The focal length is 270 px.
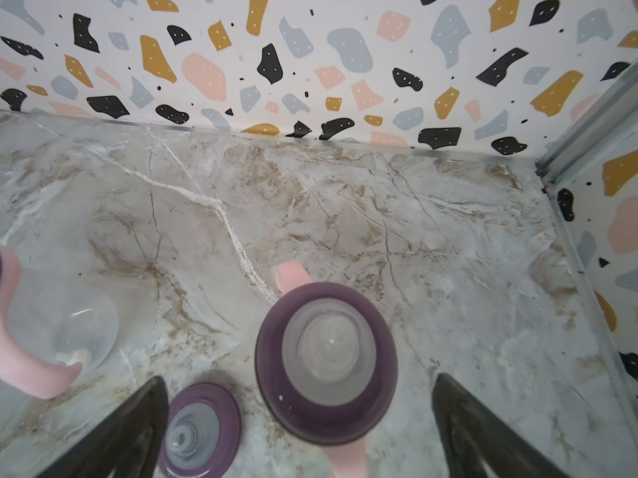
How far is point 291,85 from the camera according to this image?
35.4 cm

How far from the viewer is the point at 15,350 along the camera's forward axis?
14.0 cm

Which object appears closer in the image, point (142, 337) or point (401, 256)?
point (142, 337)

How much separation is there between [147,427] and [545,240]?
1.354 feet

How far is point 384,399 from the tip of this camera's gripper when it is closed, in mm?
39

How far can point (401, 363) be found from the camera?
260 mm

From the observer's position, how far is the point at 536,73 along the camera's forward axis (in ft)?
1.072

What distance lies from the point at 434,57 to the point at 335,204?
0.194m

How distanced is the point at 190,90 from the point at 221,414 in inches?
14.92

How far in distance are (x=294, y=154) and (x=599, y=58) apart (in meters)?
0.353

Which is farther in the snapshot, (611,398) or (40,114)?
(40,114)

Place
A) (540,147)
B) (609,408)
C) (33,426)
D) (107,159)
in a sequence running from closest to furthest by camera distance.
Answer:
(33,426)
(609,408)
(107,159)
(540,147)

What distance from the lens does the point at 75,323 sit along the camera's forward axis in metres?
0.243

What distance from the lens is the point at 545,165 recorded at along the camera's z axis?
0.415 meters

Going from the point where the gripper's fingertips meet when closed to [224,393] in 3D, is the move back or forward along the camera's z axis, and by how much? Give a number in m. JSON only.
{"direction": "forward", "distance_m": 0.128}

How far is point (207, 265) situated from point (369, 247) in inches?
7.24

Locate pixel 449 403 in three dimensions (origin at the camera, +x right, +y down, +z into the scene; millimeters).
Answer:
(42, 49, 89)

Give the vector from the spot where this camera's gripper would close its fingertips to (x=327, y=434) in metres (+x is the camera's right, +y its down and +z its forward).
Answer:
(0.009, 0.021, 0.010)

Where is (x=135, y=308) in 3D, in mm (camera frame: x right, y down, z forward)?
(-188, 66, 261)

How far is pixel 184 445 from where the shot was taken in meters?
0.190

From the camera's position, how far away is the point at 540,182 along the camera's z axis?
396 millimetres

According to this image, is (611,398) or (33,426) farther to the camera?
(611,398)

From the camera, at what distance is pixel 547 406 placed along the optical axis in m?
0.253

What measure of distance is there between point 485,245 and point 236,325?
29.3cm

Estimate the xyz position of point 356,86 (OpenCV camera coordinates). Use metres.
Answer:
(0.047, -0.185, 0.349)

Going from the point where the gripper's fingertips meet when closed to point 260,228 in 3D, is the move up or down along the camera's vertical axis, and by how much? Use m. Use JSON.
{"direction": "up", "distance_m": 0.062}

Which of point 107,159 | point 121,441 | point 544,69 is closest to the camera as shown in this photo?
point 121,441
